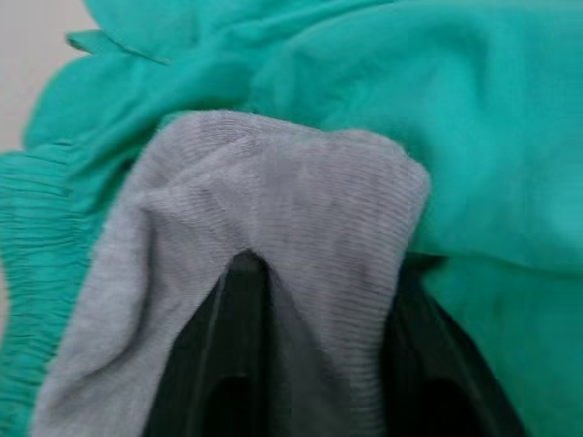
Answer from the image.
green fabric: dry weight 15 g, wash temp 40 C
- Say the depth of the surface at [174, 166]. Use cm.
= 10.4
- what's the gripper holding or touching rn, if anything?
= a piece of grey fabric
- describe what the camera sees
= Black gripper fingers are at a piece of grey ribbed fabric lying on crumpled teal-green fabric, with a bit of pale surface at the left edge.
- Camera distance of the grey knit at pixel [274, 191]? Use cm.
= 8.3
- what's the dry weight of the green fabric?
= The green fabric's dry weight is 15 g.
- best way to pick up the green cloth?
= pinch a fold and lift gently
